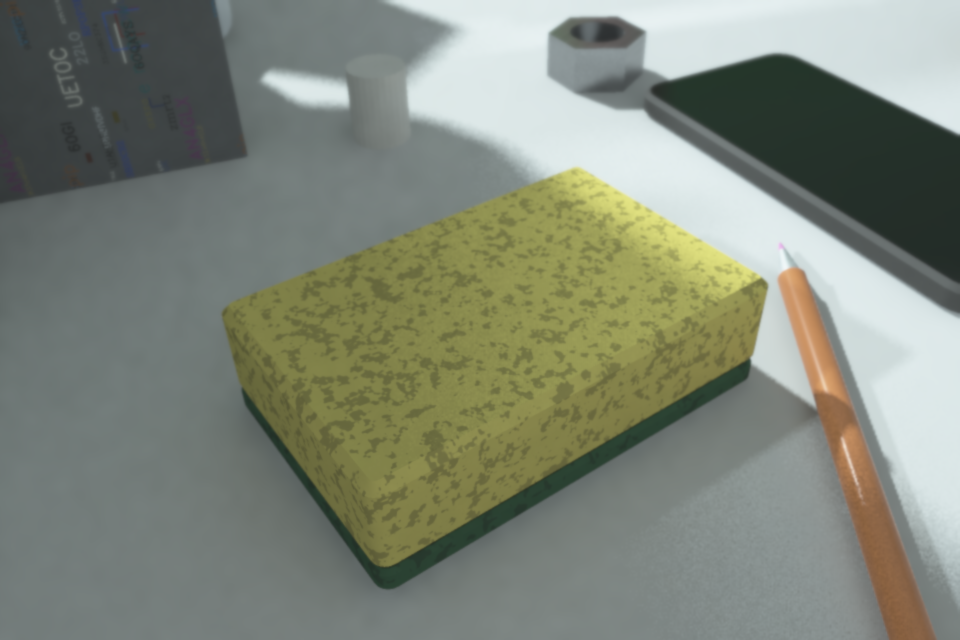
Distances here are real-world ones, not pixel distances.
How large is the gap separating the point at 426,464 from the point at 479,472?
0.013 m

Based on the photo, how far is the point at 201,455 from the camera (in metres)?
0.195

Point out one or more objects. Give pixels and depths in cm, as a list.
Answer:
- sponge [488, 362]: 17.3 cm

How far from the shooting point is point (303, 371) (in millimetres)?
172

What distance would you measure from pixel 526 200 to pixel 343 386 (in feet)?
0.247

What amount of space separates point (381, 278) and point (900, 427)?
0.119 m

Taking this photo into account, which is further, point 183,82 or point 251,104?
point 251,104

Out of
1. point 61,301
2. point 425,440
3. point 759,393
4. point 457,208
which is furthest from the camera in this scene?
point 457,208

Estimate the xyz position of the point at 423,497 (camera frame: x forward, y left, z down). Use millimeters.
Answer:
(157, 10, 31)

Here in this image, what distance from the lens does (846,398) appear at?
7.63 inches

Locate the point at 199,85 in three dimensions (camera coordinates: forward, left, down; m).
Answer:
(0.280, 0.088, -0.074)

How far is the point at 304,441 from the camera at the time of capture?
170 millimetres

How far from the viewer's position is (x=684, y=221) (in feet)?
0.863

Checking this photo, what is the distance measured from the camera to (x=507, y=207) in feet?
0.710

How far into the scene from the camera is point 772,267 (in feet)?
0.800

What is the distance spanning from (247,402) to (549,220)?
0.082 meters

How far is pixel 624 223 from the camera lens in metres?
0.210

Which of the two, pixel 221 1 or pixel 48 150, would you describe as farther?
pixel 221 1
